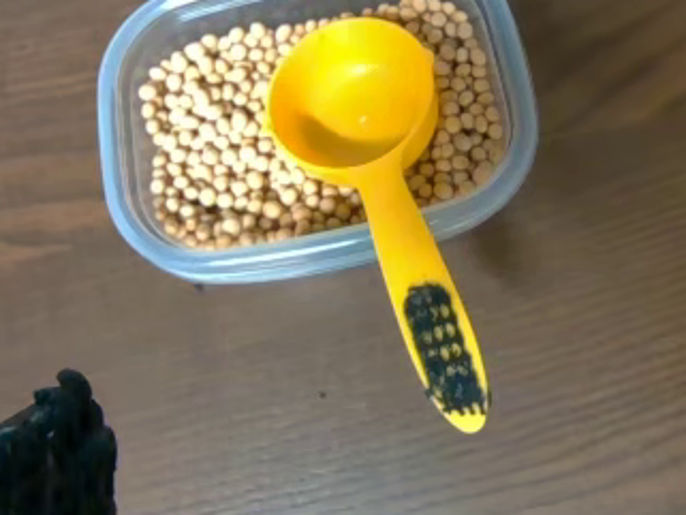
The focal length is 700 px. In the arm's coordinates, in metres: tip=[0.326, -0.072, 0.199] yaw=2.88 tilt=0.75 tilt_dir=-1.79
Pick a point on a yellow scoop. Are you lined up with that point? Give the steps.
Yellow scoop: at (351, 92)
Where the gripper would land, going straight down: (442, 413)
Gap right in the image ~ -0.038 m
Gap up in the image ~ 0.123 m
Image right, in the arm's axes = (cos(yaw), sin(yaw)) = (cos(2.88), sin(2.88)) = (-0.966, 0.259)
Image up, in the arm's axes = (-sin(yaw), cos(yaw)) = (-0.259, -0.966)
Move = gap right * image right + gap up * image up = -0.038 * (-0.966, 0.259) + 0.123 * (-0.259, -0.966) = (0.005, -0.129) m
New position = tip + move = (0.326, -0.072) + (0.005, -0.129) = (0.331, -0.201) m
Length of the move = sqrt(0.005**2 + (-0.129)**2) = 0.129 m
Lined up (within 0.02 m)? 0.129 >= 0.02, so no
